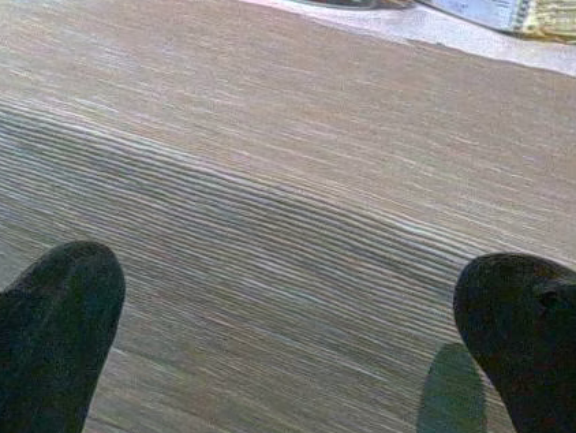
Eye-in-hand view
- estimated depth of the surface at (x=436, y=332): 129 mm
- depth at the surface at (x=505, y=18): 399 mm
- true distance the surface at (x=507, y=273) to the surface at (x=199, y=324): 89 mm
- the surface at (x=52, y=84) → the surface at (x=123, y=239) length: 54 mm
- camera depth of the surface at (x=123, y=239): 148 mm
